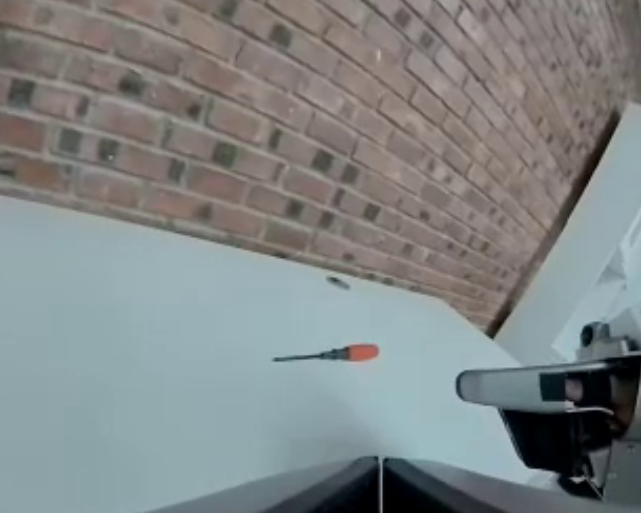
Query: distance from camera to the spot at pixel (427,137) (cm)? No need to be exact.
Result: The camera is 77 cm from the spot at pixel (427,137).
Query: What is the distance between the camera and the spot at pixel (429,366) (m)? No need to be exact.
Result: Maybe 0.51 m.
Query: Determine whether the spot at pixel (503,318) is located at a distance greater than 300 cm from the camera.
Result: no
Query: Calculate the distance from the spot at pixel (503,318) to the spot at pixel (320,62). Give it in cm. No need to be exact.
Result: 139 cm
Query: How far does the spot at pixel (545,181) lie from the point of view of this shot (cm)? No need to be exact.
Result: 107 cm.
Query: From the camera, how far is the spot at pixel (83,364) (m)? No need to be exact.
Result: Estimated at 0.25 m.
